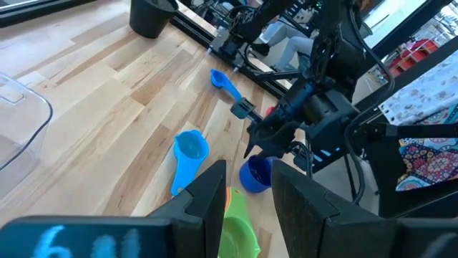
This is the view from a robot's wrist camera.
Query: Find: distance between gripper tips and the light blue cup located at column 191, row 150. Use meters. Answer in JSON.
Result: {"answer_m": 0.359}
